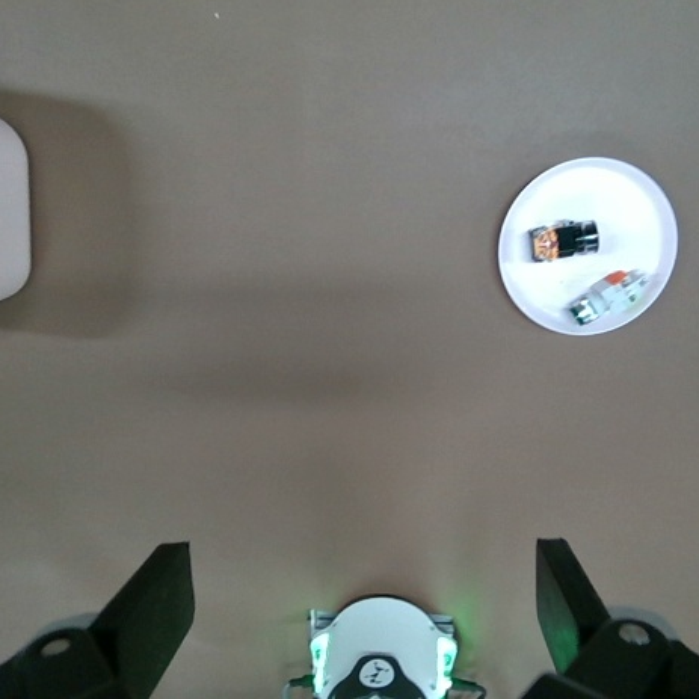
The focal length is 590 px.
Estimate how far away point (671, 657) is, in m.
0.099
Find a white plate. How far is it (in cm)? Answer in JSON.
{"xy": [607, 192], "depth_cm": 60.5}
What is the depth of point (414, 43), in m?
0.580
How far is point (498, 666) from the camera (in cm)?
77.1
